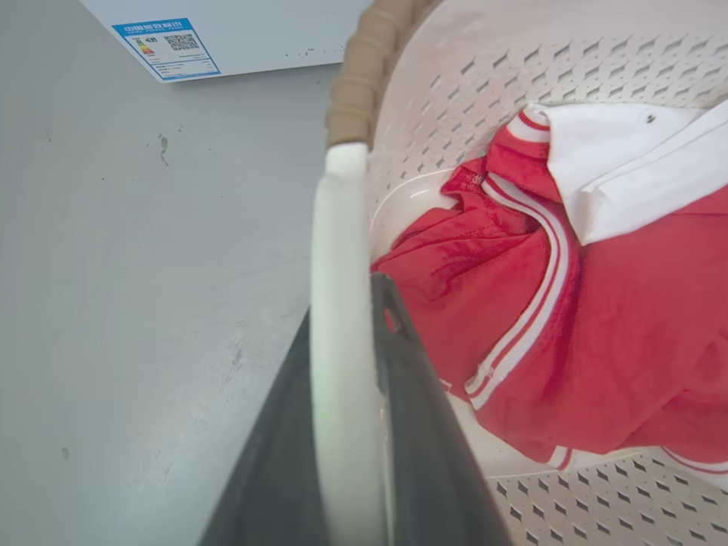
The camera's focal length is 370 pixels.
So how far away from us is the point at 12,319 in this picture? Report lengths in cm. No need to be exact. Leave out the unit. 45
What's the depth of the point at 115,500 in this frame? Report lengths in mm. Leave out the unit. 430
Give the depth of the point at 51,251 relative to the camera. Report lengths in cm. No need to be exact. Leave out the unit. 46
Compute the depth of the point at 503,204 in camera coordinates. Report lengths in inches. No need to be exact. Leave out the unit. 10
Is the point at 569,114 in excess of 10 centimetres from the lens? yes
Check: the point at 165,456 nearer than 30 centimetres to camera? no
